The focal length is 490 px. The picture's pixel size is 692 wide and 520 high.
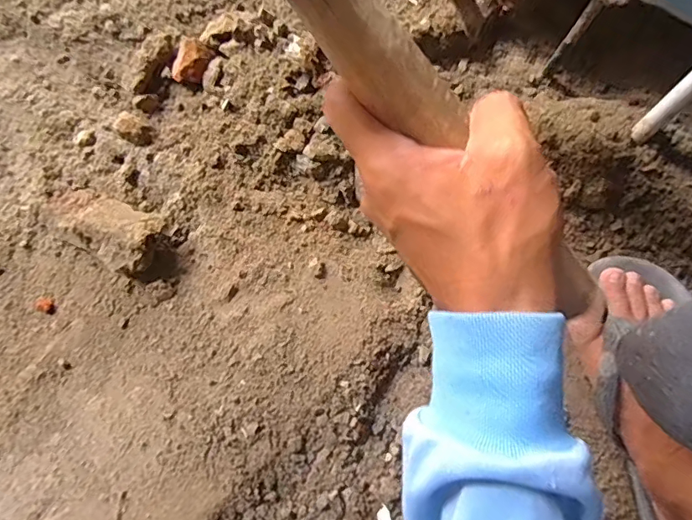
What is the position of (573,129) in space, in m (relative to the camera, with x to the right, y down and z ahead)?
(0.219, -0.125, 0.474)

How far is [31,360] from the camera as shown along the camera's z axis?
44.0 centimetres

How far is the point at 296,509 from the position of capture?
42.3cm

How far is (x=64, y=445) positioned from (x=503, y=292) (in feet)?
1.350

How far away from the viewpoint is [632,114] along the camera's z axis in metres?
0.478

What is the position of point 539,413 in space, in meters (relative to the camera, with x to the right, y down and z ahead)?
(0.075, 0.059, 0.190)

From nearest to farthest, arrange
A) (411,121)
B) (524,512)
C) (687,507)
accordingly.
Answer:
(524,512)
(411,121)
(687,507)

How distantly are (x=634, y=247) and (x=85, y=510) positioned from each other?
1.791 ft

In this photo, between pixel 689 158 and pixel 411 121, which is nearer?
pixel 411 121

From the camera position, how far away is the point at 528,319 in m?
0.193

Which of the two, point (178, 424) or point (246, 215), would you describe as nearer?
point (178, 424)

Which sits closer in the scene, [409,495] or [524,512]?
[524,512]

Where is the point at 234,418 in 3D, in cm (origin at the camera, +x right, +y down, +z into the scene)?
(-9.6, 13.6, 42.5)

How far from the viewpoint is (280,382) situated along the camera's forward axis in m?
0.436

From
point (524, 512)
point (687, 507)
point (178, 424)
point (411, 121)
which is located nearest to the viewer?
point (524, 512)

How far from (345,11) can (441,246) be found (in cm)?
10.0

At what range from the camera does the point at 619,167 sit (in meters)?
0.468

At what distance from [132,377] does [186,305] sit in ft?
0.253

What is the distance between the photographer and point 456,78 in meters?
0.543

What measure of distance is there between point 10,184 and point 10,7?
194 mm

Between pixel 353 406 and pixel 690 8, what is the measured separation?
36.4 cm

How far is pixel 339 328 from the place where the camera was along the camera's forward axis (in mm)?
452

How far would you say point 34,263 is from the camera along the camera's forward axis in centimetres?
46.4
